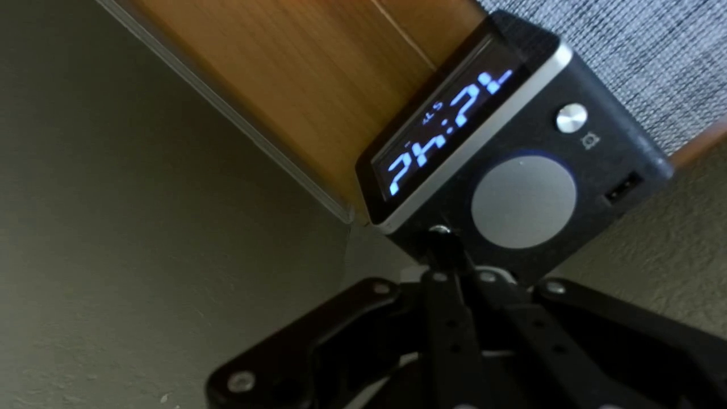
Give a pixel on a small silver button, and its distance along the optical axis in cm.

(x=571, y=118), 14.7 cm

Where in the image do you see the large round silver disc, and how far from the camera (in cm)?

(x=524, y=202), 16.0 cm

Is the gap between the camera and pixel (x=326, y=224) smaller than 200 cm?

Yes

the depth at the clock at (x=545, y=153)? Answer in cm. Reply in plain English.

Looks like 15.4 cm.

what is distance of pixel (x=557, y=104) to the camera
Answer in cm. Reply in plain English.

It's roughly 14.7 cm from the lens.

